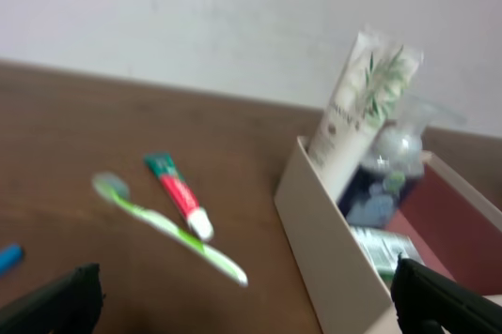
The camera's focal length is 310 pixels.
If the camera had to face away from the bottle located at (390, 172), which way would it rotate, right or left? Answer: Left
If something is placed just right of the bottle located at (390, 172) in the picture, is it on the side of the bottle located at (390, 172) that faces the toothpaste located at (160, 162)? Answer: No
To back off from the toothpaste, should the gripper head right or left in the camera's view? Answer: Right
